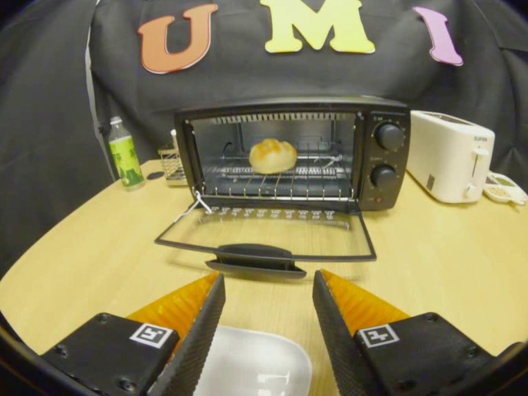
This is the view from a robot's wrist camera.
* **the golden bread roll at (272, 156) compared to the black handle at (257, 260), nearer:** black handle
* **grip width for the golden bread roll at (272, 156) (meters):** 0.072
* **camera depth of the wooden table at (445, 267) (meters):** 0.199
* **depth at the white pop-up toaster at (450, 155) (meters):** 0.278
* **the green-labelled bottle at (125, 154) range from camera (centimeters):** 45.3
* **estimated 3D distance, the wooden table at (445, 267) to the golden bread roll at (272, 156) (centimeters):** 29.7
